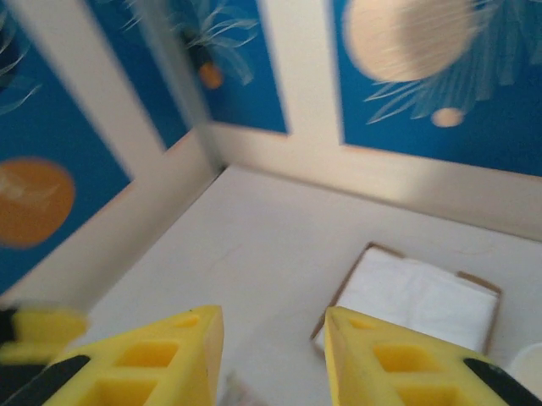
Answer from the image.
how far forward along the gripper's axis is the white cup relative to the finger tips
Use cm.
Answer:
13.0
What's the left-right separation from the fingertips to the white cup (cm)? Positive means right.
Answer:
+22.6
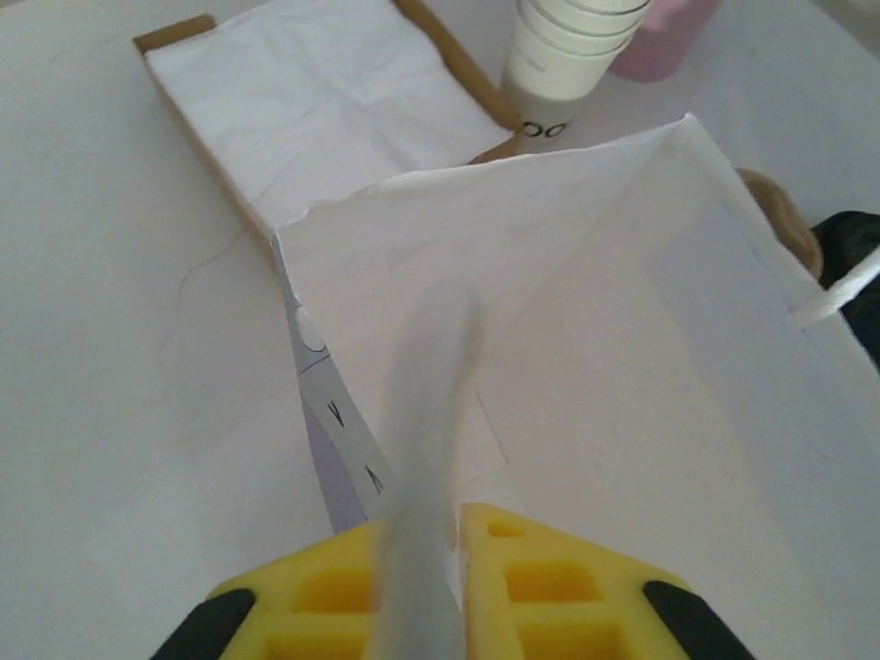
how far forward along the gripper's axis is the shallow brown cardboard tray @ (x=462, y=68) relative to the finger tips
Use cm.
Answer:
40.2
What's the left-right separation from the fingertips to the shallow brown cardboard tray (cm)? Use signs: + is right.
Answer:
+1.3
